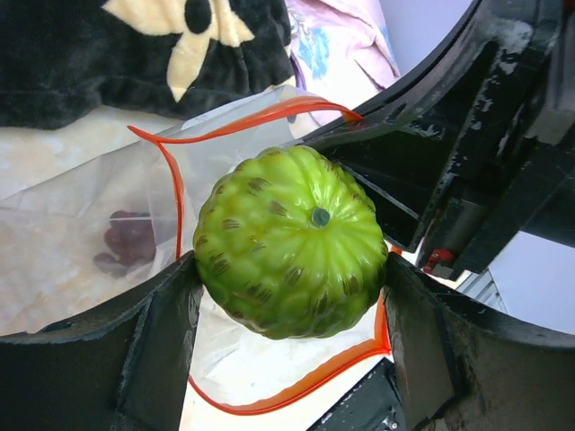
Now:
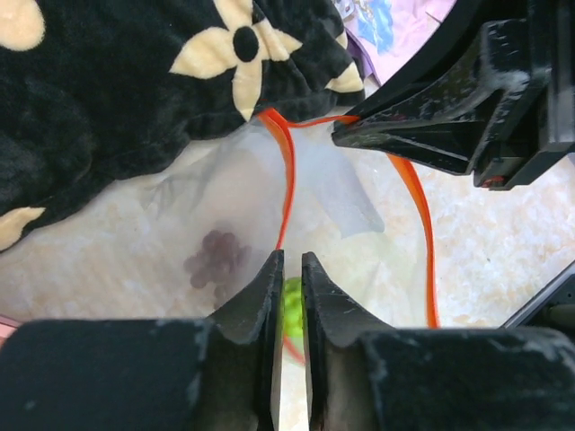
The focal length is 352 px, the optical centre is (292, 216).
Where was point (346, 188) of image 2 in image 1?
hidden
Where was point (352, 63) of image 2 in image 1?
[293, 76]
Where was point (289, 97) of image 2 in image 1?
[226, 89]
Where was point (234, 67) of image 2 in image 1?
[179, 34]
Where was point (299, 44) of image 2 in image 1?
[251, 36]
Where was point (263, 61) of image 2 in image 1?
[211, 40]
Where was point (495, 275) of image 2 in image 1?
hidden
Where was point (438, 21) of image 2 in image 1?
[363, 70]
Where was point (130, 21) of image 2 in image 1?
out of view
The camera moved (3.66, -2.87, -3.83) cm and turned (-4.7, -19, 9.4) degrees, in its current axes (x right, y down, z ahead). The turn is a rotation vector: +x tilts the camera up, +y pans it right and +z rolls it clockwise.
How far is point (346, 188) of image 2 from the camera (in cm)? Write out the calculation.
Match in image 1: hidden, so can't triangulate
Depth ≈ 50.7 cm
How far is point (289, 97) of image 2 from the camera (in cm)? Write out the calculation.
Match in image 1: (226, 89)
Lens distortion: small
Without the rotation = (226, 89) rotated by (4.7, 19, -9.4) degrees = (320, 61)
Shift in y = 61 - 97 = -36 px
Pixels from centre = 61 - 216 = -155 px
Depth = (focal length * move down - pixels from centre * move ahead) / shift = (352 * (-2.87) - (-155) * (-3.83)) / (-36) = (-1010.24 - 593.65) / (-36) = -1603.89 / (-36) = 44.6 cm
